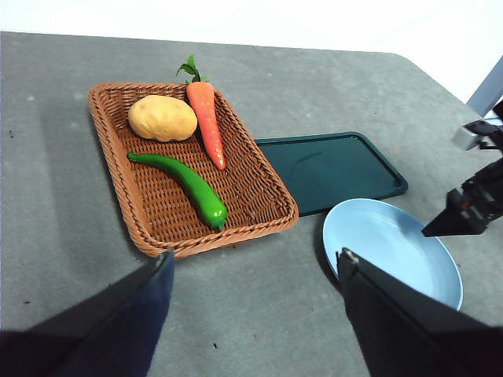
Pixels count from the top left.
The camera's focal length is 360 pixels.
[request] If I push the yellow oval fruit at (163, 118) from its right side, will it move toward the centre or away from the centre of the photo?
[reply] away from the centre
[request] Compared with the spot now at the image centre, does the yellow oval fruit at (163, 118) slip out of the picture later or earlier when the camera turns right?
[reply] earlier
